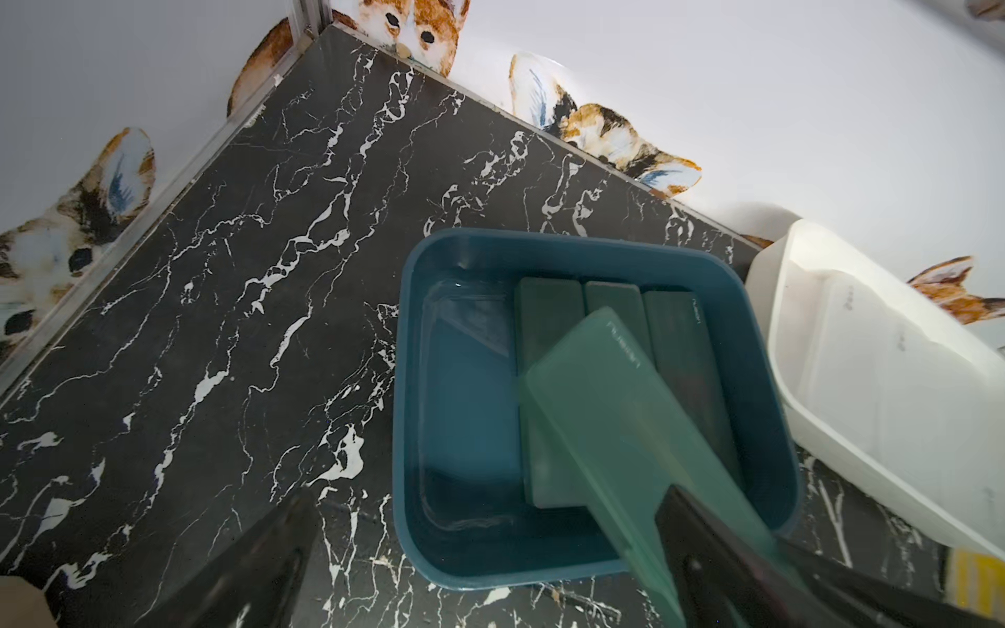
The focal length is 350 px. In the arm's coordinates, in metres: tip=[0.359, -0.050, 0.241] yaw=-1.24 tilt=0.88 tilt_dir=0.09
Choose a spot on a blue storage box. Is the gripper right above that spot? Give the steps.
Blue storage box: pixel (479, 539)
Spot straight below the gripper: (419, 470)
Gap right in the picture ≈ 0.053 m
Gap up in the picture ≈ -0.050 m
Picture right, in the arm's axes = (cos(yaw), sin(yaw)) = (cos(-1.24), sin(-1.24)) = (0.325, -0.946)
Picture up, in the arm's axes = (-sin(yaw), cos(yaw)) = (0.946, 0.325)
Move = gap right * picture right + gap up * picture up = 0.053 * (0.325, -0.946) + (-0.050) * (0.946, 0.325) = (-0.030, -0.066) m
Goal = tip + move = (0.359, -0.050) + (-0.030, -0.066) = (0.329, -0.116) m
Length of the move = sqrt((-0.030)^2 + (-0.066)^2) = 0.072 m
Lined up (within 0.02 m)? 0.072 >= 0.02, so no
